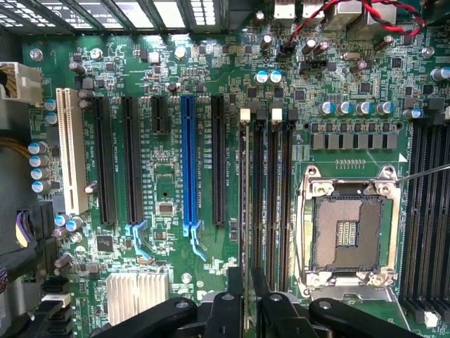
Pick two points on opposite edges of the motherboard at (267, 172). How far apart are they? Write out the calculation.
Physical size ≈ 27.4 cm
Endpoints: (32, 172), (411, 172)
Size in the image = 411 − 32 = 379 px
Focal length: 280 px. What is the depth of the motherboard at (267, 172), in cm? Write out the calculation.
Depth = focal length × physical size / size in the image = 280 × 27.4 / 379 = 20.2 cm
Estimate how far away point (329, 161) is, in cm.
20.1
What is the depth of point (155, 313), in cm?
8.5
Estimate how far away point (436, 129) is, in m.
0.19
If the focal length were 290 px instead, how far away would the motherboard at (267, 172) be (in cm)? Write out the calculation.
Depth = focal length × physical size / size in the image = 290 × 27.4 / 379 = 21.0 cm
